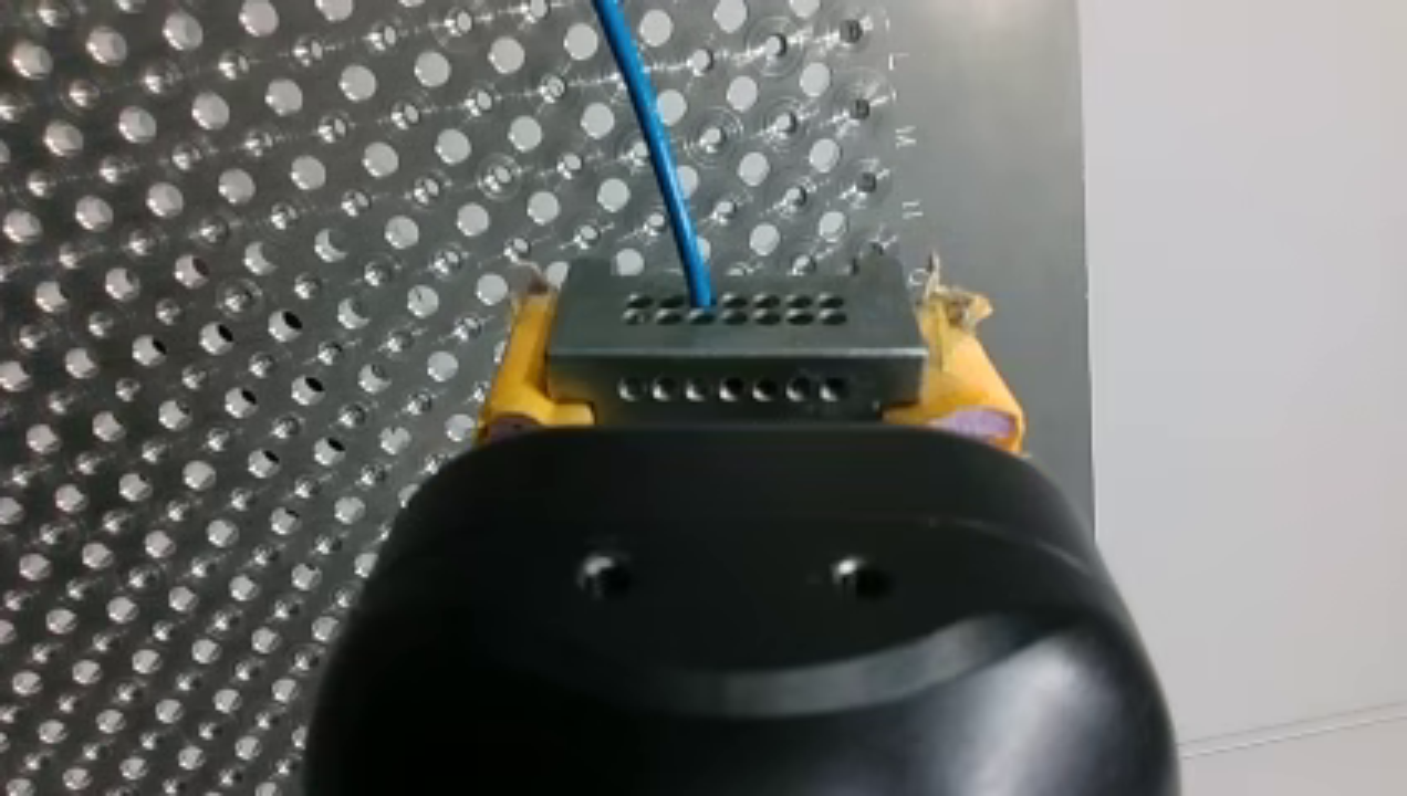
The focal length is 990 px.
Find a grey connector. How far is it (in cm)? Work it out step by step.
Position in the image: (738, 313)
Edges: (549, 338), (920, 338)
Size in pixels = 920 - 549 = 371 px
True size ≈ 4.8 cm
Distance from the camera = focal length * true size / size in pixels = 990 * 4.8 / 371 = 12.8 cm
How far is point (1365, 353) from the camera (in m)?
0.317
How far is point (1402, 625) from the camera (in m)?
0.358
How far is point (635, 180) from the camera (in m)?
0.279
